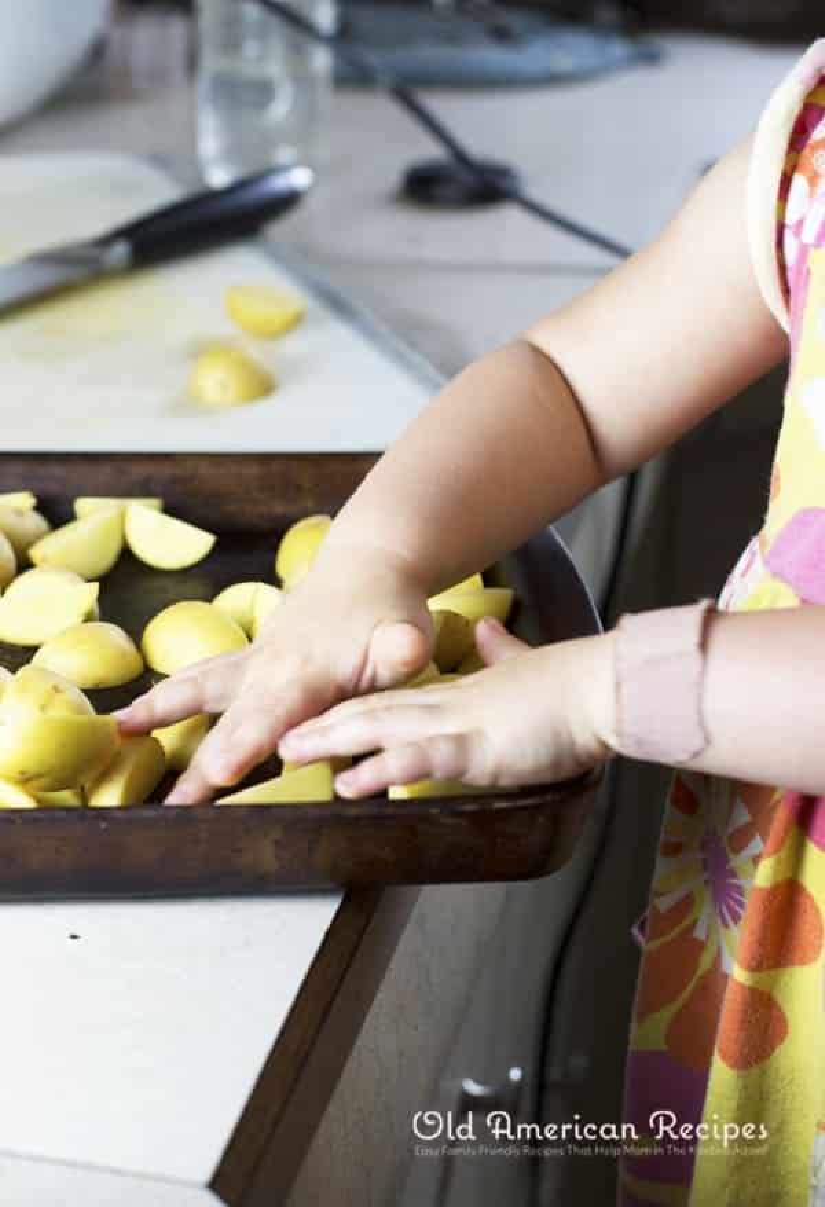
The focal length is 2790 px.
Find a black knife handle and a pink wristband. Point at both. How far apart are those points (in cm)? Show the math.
Black knife handle: at (213, 215), depth ≈ 136.2 cm
Pink wristband: at (662, 683), depth ≈ 80.9 cm
Gap across the image ≈ 27.2 cm
Depth gap = 136.2 − 80.9 = 55.3 cm
Total distance = √(gap across the image² + depth gap²) = √(27.2² + 55.3²) = 61.6 cm
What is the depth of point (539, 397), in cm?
98.6
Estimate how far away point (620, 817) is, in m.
1.378
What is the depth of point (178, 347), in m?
1.259
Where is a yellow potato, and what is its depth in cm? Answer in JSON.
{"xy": [288, 788], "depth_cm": 81.1}
